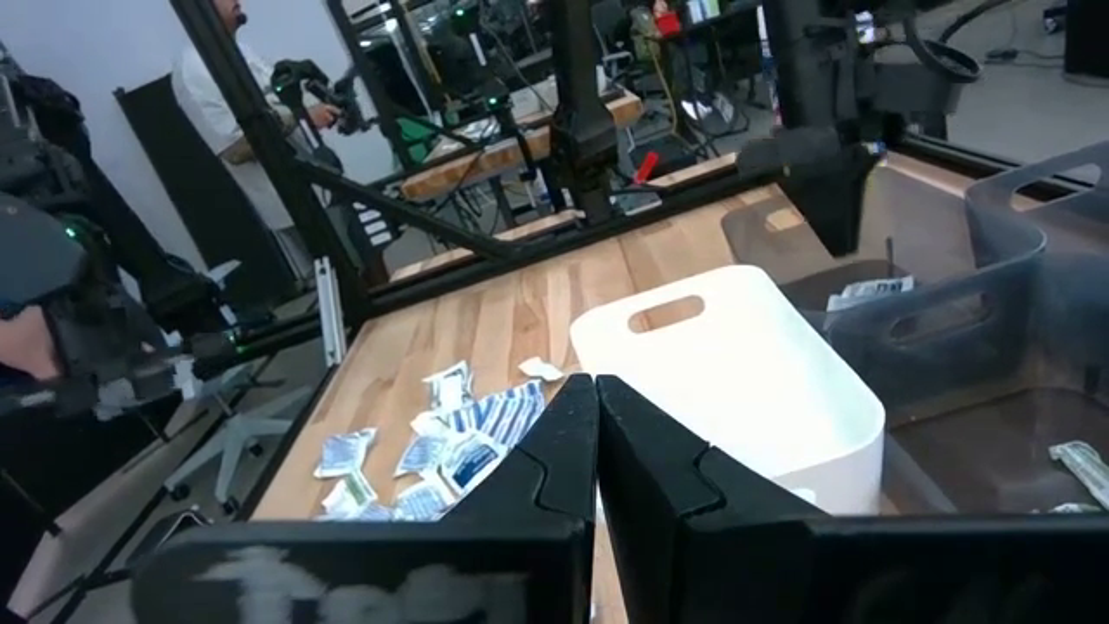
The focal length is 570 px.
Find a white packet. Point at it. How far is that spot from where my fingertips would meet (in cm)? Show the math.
Where the fingertips would meet: pixel (605, 404), depth ≈ 10.9 cm
White packet: pixel (453, 382), depth ≈ 56.0 cm
Ahead = object depth − fingertip depth = 56.0 − 10.9 = 45.1 cm
Right of the fingertips ≈ -10.7 cm
Down from the fingertips ≈ 5.5 cm
Total distance = √(ahead² + right² + down²) = √(45.1² + (-10.7)² + 5.5²) = 46.7 cm
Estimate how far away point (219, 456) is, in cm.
247.1
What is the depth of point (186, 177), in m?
3.502
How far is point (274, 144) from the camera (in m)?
0.703
